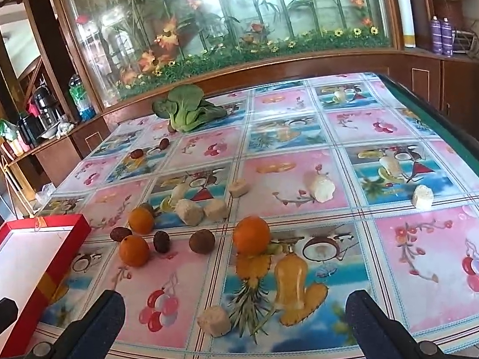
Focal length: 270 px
Is the orange fruit seen at column 251, row 235's width under 10 millimetres? Yes or no?
=> no
In this picture, how far from the camera is the dark brown fruit seen at column 201, row 241? Roughly is fine. Tell me briefly.
=> Approximately 254 millimetres.
How much distance lies between the orange fruit seen at column 251, row 235 and the dark brown fruit seen at column 201, row 241, point to point? Roughly is fine. Tell me briefly.
=> 52 millimetres or so.
